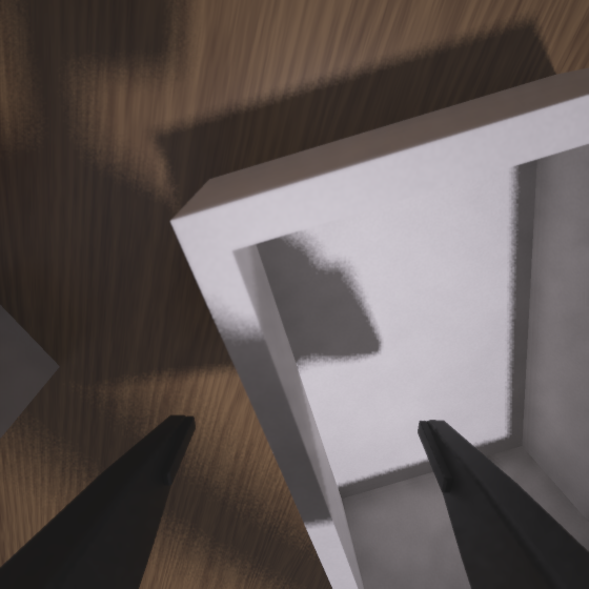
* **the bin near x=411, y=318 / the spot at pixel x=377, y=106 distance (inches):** 2.6
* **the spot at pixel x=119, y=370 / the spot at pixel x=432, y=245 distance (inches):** 4.4
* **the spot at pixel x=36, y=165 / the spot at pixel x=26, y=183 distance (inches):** 0.2
